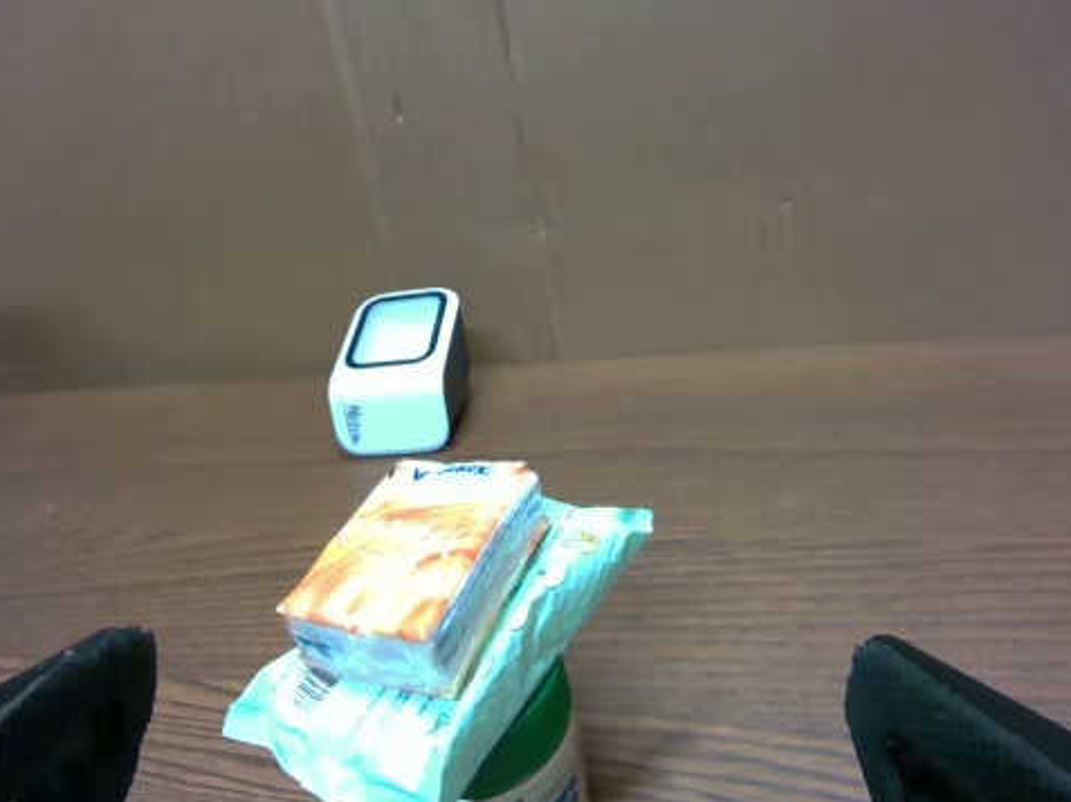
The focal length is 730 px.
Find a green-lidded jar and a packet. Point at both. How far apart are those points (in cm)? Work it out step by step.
Green-lidded jar: pixel (533, 771), depth ≈ 21.5 cm
Packet: pixel (391, 605), depth ≈ 19.2 cm
Offset across the image ≈ 6.8 cm
Depth offset = 21.5 − 19.2 = 2.3 cm
Distance = √(offset across the image² + depth offset²) = √(6.8² + 2.3²) = 7.2 cm
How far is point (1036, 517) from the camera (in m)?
0.360
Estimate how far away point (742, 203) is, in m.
0.547
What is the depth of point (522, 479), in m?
0.230
